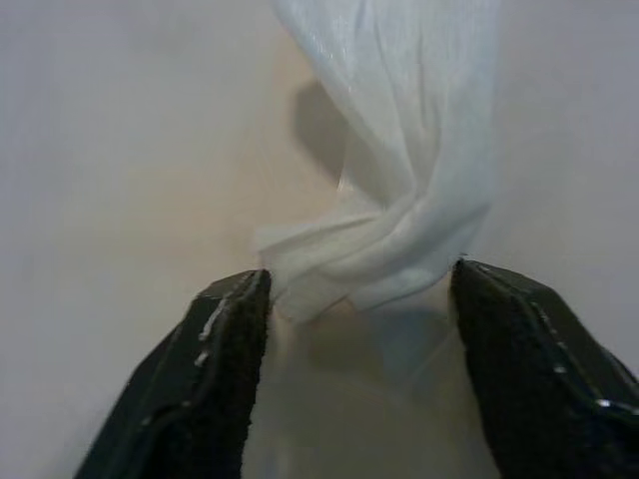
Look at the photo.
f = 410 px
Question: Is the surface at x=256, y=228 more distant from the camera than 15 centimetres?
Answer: no

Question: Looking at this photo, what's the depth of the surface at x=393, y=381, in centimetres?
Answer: 10 centimetres

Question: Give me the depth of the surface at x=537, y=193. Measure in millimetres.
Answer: 99 millimetres

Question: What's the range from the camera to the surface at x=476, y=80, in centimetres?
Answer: 10 centimetres

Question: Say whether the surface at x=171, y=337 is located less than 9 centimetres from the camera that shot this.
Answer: yes

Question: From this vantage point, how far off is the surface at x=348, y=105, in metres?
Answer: 0.10 metres

